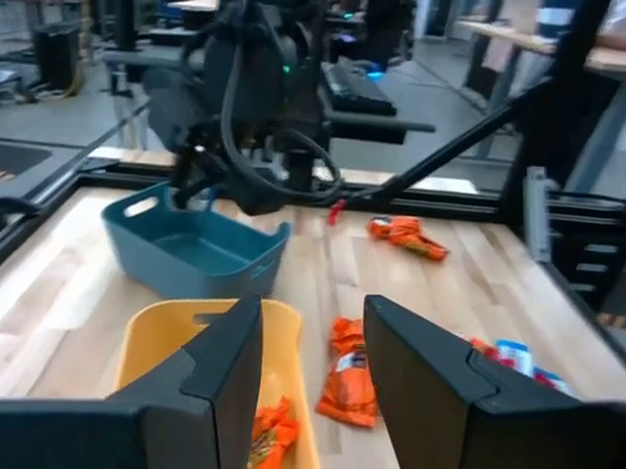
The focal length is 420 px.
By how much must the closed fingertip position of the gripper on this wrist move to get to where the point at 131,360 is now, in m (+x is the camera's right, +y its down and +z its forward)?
(-0.140, 0.076, 0.200)

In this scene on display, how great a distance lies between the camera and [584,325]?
21.22 inches

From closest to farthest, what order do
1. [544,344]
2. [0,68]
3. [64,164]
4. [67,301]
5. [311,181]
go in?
[67,301], [544,344], [311,181], [64,164], [0,68]

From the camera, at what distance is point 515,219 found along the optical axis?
29.06 inches

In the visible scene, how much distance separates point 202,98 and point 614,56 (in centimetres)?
242.4

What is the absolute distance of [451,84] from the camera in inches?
174.19

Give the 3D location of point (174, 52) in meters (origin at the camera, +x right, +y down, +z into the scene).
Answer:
(-0.344, -0.449, 1.017)

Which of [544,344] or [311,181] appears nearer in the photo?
[544,344]

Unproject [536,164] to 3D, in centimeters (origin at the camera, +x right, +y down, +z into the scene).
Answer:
(35.0, -11.0, 69.6)

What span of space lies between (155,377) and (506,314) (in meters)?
0.55

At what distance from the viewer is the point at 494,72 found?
12.860 feet

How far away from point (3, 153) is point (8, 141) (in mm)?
209

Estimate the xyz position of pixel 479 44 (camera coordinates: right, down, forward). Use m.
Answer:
(1.535, -1.766, 4.071)

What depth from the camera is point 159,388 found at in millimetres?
59

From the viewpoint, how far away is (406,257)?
24.38 inches

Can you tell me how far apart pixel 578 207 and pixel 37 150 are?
3.16 meters

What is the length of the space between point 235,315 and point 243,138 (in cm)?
30.8

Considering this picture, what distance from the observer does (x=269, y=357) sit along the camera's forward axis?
392mm

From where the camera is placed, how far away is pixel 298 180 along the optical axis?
2.337 feet

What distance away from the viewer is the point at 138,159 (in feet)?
2.50

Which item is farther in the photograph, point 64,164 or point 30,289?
point 64,164

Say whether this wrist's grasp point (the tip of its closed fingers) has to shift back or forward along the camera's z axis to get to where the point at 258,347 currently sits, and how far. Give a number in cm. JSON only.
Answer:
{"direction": "back", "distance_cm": 1.8}

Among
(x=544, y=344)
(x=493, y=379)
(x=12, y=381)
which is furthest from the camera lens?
(x=544, y=344)

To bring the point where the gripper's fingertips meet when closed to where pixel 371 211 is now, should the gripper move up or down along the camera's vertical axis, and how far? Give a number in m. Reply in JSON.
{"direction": "up", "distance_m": 0.058}

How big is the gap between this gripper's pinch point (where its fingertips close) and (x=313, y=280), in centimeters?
43.5

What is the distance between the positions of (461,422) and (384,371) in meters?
0.03

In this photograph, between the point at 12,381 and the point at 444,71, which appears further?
the point at 444,71
